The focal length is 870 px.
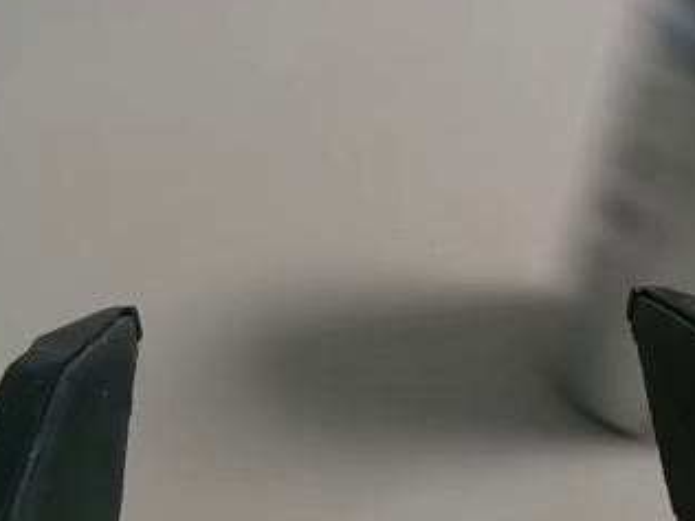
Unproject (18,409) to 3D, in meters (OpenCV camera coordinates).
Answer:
(-0.034, 0.016, 0.089)

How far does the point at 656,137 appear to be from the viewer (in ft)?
0.553

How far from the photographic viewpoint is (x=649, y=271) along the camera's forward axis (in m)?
0.185

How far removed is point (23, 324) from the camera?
23.6cm

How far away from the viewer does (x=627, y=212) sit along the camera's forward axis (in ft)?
0.600

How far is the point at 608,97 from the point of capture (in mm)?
340

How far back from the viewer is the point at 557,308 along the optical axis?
0.255 meters

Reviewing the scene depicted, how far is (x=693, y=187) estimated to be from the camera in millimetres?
167

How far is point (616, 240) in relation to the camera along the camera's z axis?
0.190 metres

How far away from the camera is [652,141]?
170mm
